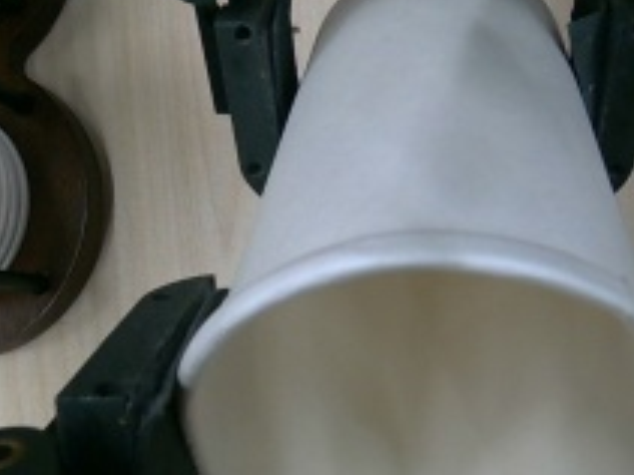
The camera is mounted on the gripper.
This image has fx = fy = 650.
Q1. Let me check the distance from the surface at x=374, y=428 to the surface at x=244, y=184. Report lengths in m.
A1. 0.162m.

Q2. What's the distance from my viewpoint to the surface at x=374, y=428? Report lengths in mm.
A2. 77mm.

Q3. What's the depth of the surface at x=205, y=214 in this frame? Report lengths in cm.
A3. 23.2cm.

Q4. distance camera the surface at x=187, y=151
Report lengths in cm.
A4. 23.7cm.

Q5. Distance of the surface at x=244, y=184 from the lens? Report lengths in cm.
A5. 23.0cm.

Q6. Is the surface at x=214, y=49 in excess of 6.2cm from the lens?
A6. Yes.

